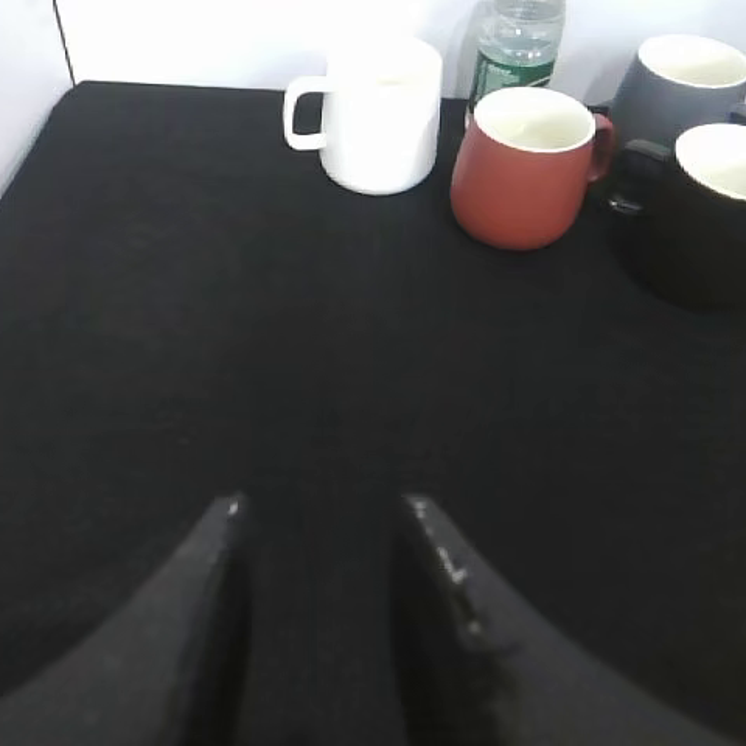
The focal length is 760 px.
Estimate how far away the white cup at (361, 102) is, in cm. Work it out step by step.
Real size ≈ 11.1 cm
Endpoints: (357, 190), (365, 44)
Size in pixels = √((365 - 357)² + (190 - 44)²) = 146 px
Distance = focal length · real size / size in pixels = 760 · 11.1 / 146 = 57.8 cm
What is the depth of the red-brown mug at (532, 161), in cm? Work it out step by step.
Real size ≈ 10.9 cm
Endpoints: (502, 247), (557, 92)
Size in pixels = √((557 - 502)² + (247 - 92)²) = 164 px
Distance = focal length · real size / size in pixels = 760 · 10.9 / 164 = 50.5 cm
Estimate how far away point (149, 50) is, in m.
0.661
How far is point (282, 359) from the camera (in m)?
0.444
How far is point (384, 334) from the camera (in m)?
0.459
